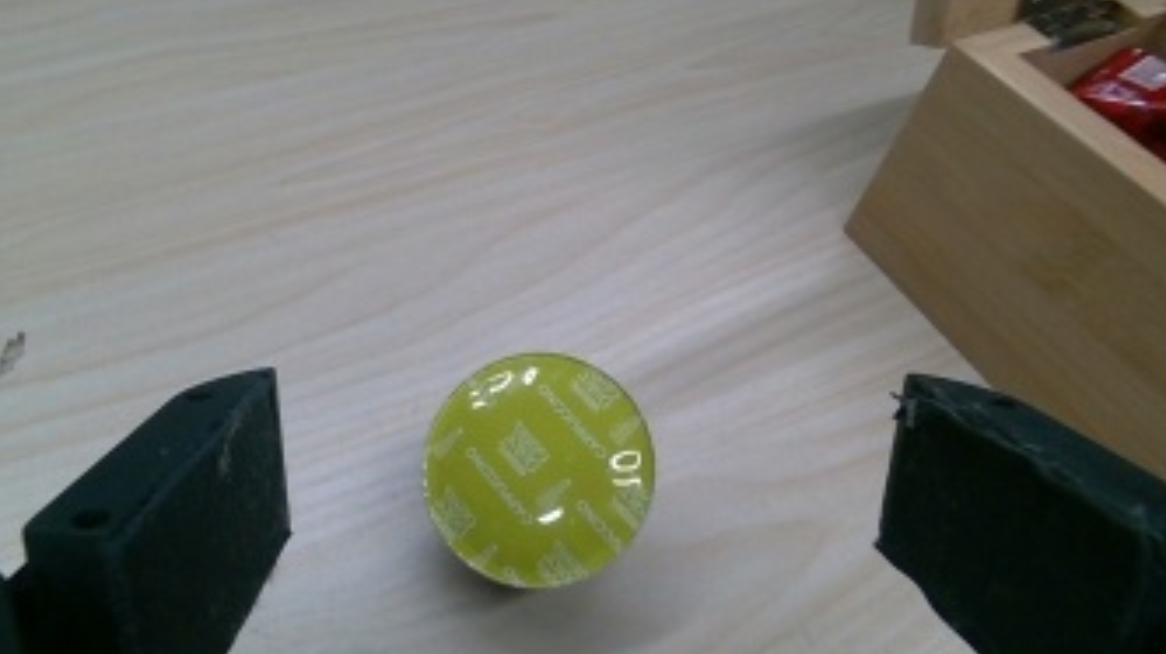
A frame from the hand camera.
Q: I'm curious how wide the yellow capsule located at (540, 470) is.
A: Roughly 0.052 m.
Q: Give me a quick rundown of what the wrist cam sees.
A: A round item with a shiny yellow-green printed top sits on a pale wood-grain surface between two dark gripper fingers. At the upper right there's part of a wooden box with something shiny and red inside.
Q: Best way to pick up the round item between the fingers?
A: Center it, then close gently on its sides.
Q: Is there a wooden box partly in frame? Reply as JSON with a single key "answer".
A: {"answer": "yes"}
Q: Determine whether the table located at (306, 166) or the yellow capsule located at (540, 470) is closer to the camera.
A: The yellow capsule.
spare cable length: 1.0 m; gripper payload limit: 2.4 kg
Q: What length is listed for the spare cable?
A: The spare cable is listed at 1.0 m.
